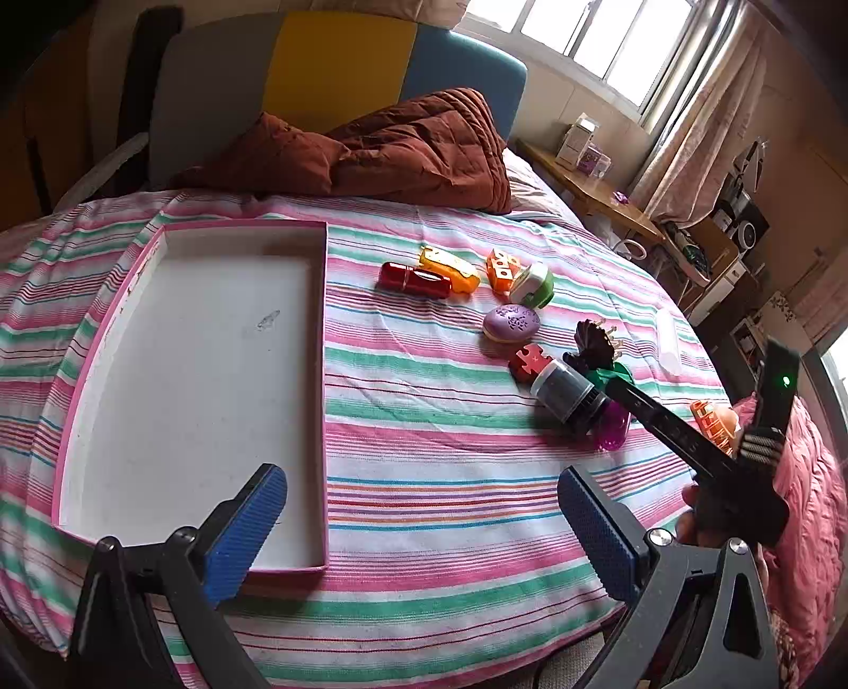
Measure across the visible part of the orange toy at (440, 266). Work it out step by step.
Actual size ≈ 7.0 cm
Endpoints: (420, 254), (477, 287)
Apparent size = sqrt((477 - 420)^2 + (287 - 254)^2) = 66 px
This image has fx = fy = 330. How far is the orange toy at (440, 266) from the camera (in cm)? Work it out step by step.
Distance = focal length * actual size / apparent size = 330 * 7.0 / 66 = 35.0 cm
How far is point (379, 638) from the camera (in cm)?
14.0
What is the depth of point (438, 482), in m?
0.214
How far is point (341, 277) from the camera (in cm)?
30.0
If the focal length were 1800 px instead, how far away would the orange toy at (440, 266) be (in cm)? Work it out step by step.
Distance = focal length * actual size / apparent size = 1800 * 7.0 / 66 = 190.9 cm
